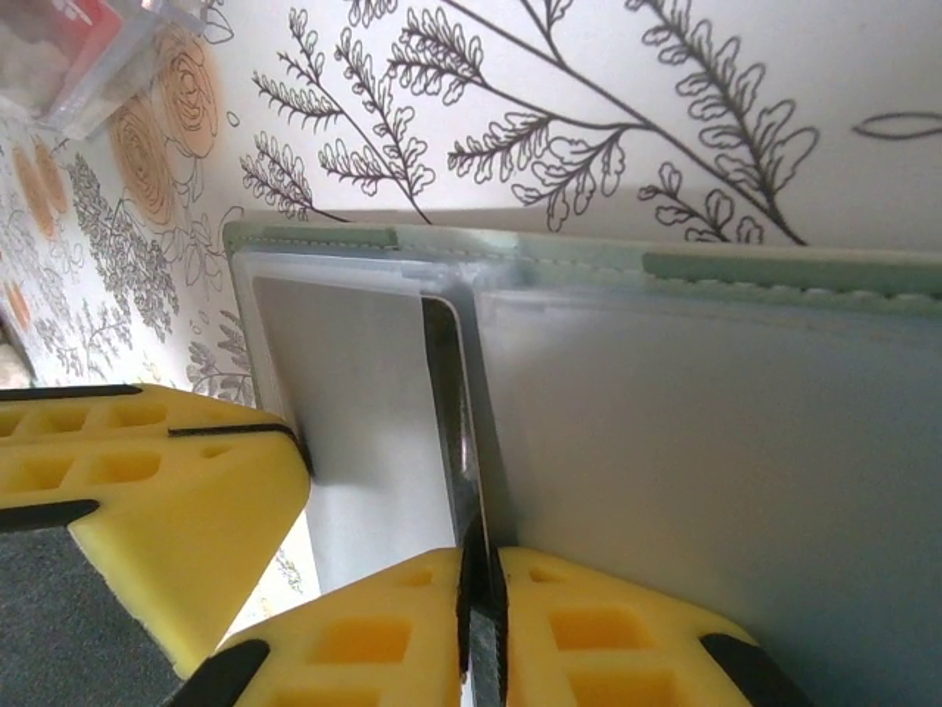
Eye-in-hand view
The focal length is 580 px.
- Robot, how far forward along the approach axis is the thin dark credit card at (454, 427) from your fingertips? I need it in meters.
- About 0.008 m along the axis.
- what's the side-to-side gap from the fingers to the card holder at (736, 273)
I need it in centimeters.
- Close to 2.4 cm right.
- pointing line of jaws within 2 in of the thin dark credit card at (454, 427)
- Yes
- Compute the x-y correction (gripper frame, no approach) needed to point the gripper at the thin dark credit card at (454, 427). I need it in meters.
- It's 0.004 m left and 0.023 m up in the gripper's frame.
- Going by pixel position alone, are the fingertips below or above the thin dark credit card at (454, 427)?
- The fingertips appear below the thin dark credit card at (454, 427) in the frame.
